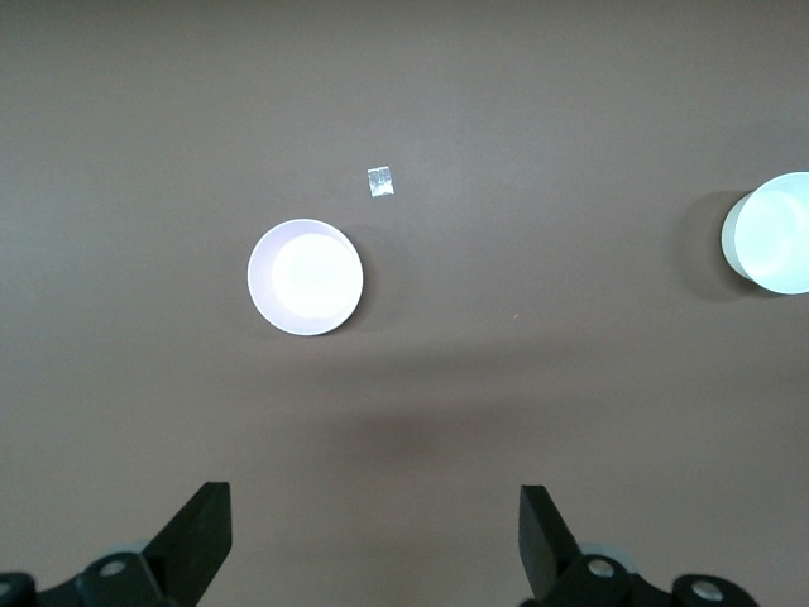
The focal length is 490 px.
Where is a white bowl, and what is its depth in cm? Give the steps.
Position in the image: (305, 268)
Edges: (305, 219), (305, 334)
Apparent size = 334 - 219 = 115 px
Physical size ≈ 12.2 cm
Distance from the camera = focal length × physical size / apparent size = 490 × 12.2 / 115 = 52.0 cm
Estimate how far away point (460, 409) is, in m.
0.549
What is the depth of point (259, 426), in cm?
56.1
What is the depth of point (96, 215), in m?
0.540
